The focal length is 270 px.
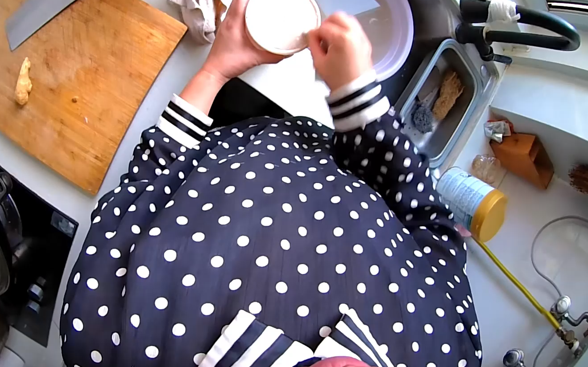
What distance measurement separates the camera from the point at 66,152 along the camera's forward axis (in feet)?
1.185

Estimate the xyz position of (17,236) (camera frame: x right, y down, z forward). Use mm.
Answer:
(-644, 142, 387)

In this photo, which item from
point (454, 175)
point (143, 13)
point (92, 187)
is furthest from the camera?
point (454, 175)

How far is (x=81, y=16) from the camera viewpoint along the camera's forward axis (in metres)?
0.281

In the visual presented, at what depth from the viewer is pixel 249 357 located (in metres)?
0.129

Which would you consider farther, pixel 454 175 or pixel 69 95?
pixel 454 175

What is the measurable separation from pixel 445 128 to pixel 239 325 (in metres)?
0.810

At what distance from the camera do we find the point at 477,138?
678mm

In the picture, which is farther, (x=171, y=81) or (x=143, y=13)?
(x=171, y=81)

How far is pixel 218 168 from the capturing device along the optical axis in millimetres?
255

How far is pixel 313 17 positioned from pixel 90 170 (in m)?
0.445

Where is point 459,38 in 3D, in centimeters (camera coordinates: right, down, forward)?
(46.5, -37.1, 56.1)

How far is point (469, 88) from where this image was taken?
672mm

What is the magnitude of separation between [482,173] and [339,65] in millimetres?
623

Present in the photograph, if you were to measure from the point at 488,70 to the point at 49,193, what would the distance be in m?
1.203

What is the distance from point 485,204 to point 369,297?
1.648 ft

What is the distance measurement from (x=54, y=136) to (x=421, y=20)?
93.0 centimetres

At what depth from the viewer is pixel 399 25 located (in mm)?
615

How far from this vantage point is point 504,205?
1.798 feet

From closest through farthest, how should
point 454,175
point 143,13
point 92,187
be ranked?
point 143,13 < point 92,187 < point 454,175

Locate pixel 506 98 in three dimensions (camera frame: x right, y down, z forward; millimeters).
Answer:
(648, -235, 604)

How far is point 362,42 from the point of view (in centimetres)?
27.2
